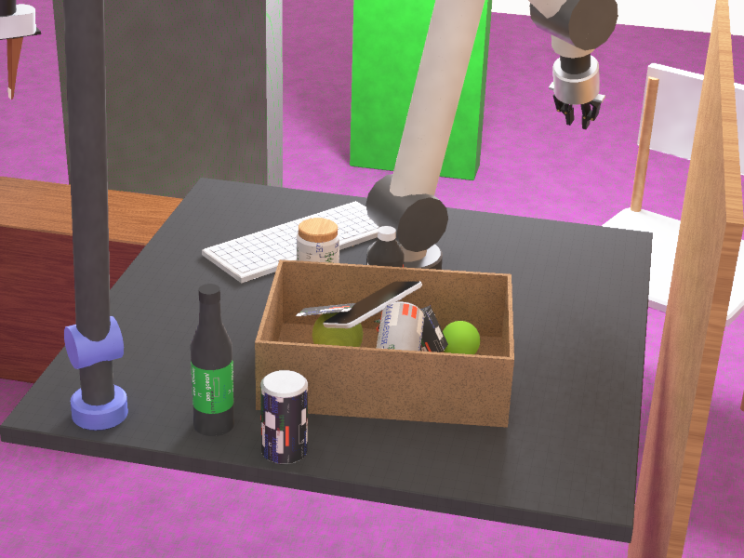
[request] Estimate depth: the keyboard seen at [280, 243].
[reply] 2.43 m.
[request] how far away is the card seen at [325, 310] from the camera in this shot
[reply] 2.07 m.
[request] Measure the straight-line distance from the can seen at [284, 417] to the keyboard seen at [280, 243].
[reply] 0.66 m.
[request] Would you say the can seen at [284, 417] or the spot at pixel [441, 231] is farther from the camera?
[reply] The spot at pixel [441, 231].
[request] From the card seen at [325, 310], how far is the spot at pixel [441, 231]?
[reply] 0.35 m.
[request] Depth order question: does the bottle seen at [211, 367] come after the spot at pixel [438, 62] going away from the camera? Reply YES or NO.
[reply] NO.
[request] Which is more close to camera, the spot at pixel [319, 221] or the spot at pixel [342, 1]?
[reply] The spot at pixel [319, 221].
[request] Estimate the camera's range to the spot at pixel [91, 409].
[reply] 1.91 m.
